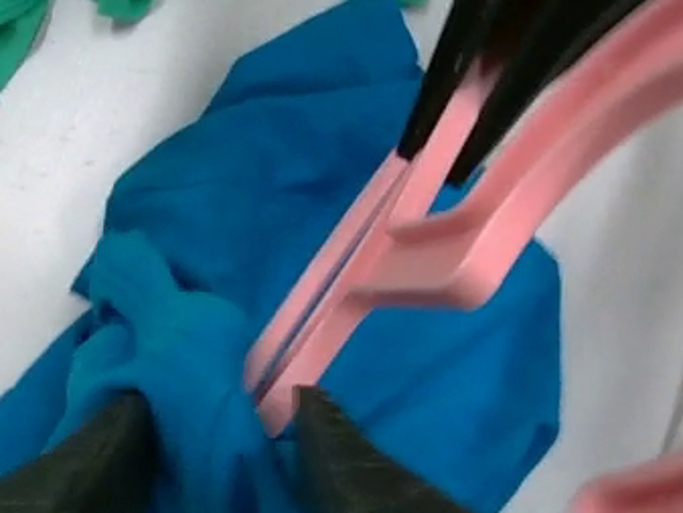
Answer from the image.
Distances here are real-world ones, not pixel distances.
Operator: How much is the distance from the point at (309, 420) to the point at (400, 382)? Use a full sentence.
Robot: A straight line from the point at (309, 420) to the point at (400, 382) would be 0.243 m long.
Operator: How much is the distance from the point at (562, 270) to the point at (228, 242)? Use a full sentence.
Robot: A straight line from the point at (562, 270) to the point at (228, 242) would be 0.159 m long.
Operator: How much is the distance from the point at (248, 173) to the point at (276, 250)? Use a full sentence.
Robot: A straight line from the point at (248, 173) to the point at (276, 250) would be 0.036 m long.
Operator: Which one's further back, the point at (248, 173) or the point at (309, 420)? Use a full sentence.
Robot: From the camera's viewpoint, the farther of the point at (248, 173) and the point at (309, 420) is the point at (248, 173).
